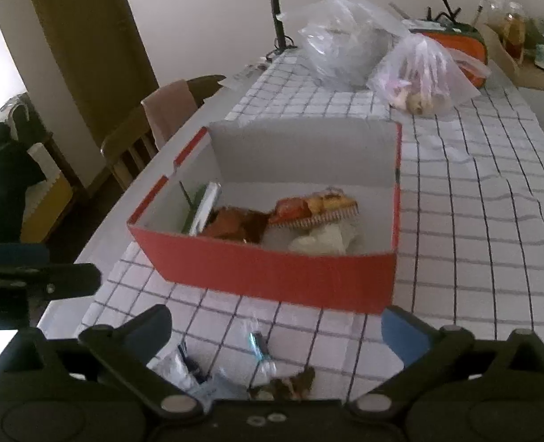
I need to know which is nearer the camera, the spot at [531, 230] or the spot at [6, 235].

The spot at [531, 230]

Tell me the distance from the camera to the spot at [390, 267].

About 25.6 cm

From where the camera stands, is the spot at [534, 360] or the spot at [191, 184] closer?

The spot at [534, 360]

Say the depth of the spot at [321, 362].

About 30.2 cm

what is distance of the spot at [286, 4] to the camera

About 94.6 cm

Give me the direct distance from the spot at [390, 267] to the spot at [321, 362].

About 12.1 cm

